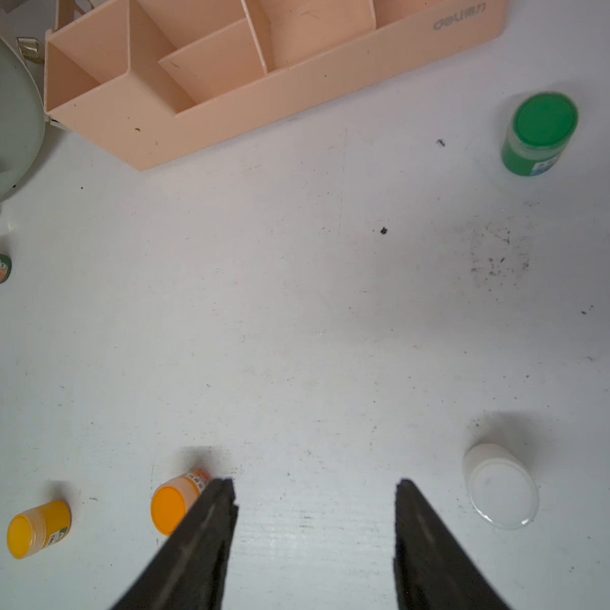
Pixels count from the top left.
**Question:** Which way to the orange paint can at (169, 507) from the tool tip, left or right?
**Answer:** left

**Question:** The orange paint can at (169, 507): still ahead of the fingertips after they advance 4 cm in the direction they face?
**Answer:** yes

**Question:** To aim at the orange paint can at (169, 507), must I shift up or down in what my camera sees?
**Answer:** down

